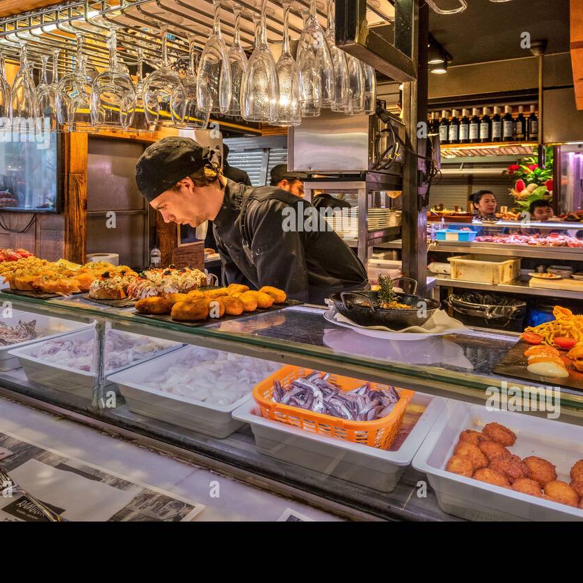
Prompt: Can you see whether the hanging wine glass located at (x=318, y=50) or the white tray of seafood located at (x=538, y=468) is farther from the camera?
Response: the hanging wine glass

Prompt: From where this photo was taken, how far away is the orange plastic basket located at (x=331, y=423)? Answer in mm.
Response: 760 millimeters

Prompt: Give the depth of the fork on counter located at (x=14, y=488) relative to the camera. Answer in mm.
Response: 775 millimeters

